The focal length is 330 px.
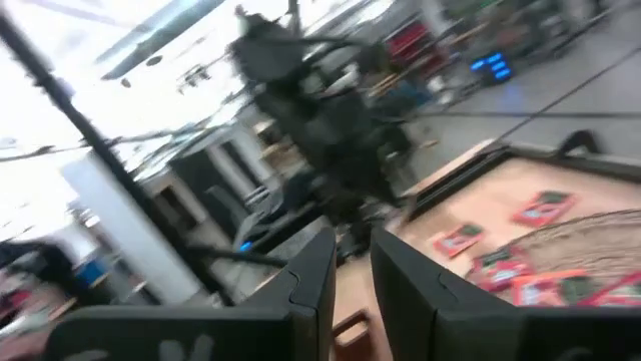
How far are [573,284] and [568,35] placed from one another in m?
4.894

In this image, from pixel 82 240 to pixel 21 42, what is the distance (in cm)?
366.6

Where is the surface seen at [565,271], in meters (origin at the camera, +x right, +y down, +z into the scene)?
(0.282, 0.102, 0.373)

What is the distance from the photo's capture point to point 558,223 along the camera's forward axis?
0.446 m

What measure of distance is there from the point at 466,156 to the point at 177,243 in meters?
0.716

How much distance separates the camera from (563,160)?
0.547m

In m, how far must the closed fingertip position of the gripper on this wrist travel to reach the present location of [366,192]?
0.258

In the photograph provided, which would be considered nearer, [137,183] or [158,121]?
[137,183]

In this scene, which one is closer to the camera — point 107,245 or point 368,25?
point 107,245

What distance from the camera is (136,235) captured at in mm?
3609

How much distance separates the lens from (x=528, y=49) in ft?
13.485

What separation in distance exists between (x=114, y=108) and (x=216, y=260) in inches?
141.67

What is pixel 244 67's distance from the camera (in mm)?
356

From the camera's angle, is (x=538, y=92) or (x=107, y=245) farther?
(x=107, y=245)

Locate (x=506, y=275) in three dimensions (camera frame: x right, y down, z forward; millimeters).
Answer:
(239, 119, 418)

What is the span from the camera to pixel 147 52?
11.050 feet

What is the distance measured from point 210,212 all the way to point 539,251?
3.413 m

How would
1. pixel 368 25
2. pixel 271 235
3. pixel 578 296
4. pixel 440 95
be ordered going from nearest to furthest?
pixel 578 296 < pixel 271 235 < pixel 368 25 < pixel 440 95

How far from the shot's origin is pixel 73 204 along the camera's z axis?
349.9cm

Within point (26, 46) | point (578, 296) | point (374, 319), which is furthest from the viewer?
point (26, 46)

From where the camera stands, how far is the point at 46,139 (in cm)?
312.4

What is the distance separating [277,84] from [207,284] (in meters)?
0.556

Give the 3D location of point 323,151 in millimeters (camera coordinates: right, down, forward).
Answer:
(2, -34, 359)

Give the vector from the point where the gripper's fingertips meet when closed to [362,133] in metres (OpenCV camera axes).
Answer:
(0.035, -0.074, 0.260)

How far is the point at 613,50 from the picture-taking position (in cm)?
302.1

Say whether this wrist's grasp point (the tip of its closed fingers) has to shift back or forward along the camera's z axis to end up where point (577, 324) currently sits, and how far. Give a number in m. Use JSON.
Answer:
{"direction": "back", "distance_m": 0.073}

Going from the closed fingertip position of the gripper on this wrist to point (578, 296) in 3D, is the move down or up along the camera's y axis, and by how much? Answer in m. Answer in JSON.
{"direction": "down", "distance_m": 0.100}
